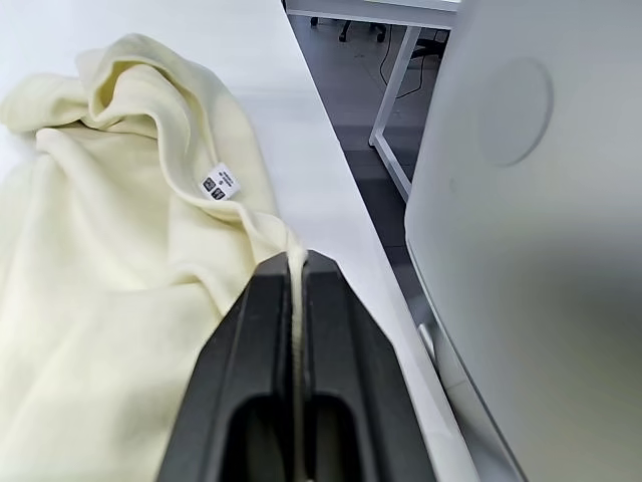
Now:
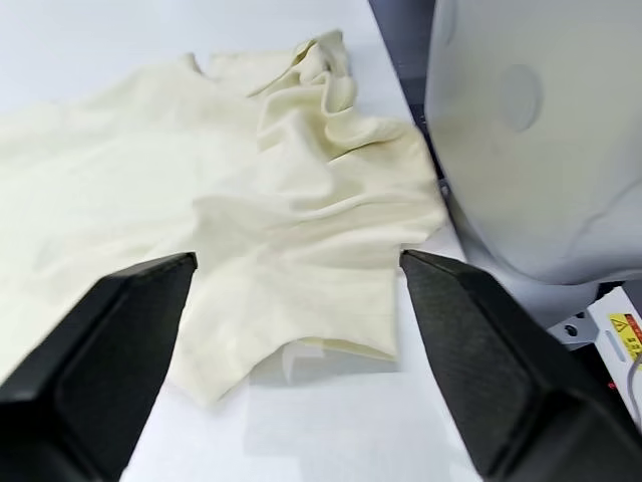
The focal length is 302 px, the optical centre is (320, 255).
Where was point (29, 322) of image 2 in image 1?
out of view
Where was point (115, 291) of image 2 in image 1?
on the gripper
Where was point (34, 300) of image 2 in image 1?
out of view
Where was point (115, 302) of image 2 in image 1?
on the gripper
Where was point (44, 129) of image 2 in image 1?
out of view
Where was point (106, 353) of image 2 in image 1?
on the gripper
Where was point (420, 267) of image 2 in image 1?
on the gripper
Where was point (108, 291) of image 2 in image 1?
on the gripper
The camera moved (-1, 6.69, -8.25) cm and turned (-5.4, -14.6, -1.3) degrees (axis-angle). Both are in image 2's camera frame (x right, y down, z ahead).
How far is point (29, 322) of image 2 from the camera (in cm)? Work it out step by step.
Match in image 1: out of view, so can't triangulate
Depth by eye ≈ 17.3 cm
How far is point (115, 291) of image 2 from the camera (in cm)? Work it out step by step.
Match in image 1: it moves with the camera, so can't triangulate
Depth by eye ≈ 6.5 cm
